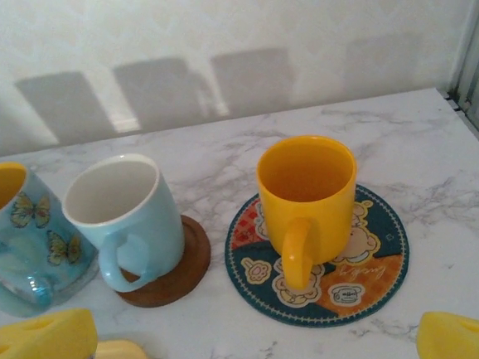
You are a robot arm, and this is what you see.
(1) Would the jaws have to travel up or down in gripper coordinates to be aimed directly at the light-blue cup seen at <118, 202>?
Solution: down
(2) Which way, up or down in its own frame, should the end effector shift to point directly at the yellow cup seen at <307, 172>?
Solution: down
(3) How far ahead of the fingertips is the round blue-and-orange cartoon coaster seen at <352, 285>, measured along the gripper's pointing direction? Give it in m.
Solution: approx. 0.166m
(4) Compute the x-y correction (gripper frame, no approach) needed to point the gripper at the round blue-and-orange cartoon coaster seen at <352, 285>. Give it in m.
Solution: right 0.086m, down 0.119m
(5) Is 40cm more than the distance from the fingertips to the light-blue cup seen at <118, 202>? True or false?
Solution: true
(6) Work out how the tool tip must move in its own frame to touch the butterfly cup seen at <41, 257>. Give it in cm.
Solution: left 19.6cm, down 9.7cm, forward 17.4cm
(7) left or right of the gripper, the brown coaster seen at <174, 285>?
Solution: left
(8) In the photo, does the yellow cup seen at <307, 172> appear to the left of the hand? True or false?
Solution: false
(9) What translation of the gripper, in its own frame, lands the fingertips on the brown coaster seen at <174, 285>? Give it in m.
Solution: left 0.080m, down 0.133m, forward 0.182m
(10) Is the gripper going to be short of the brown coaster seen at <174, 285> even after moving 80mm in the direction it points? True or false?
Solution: true
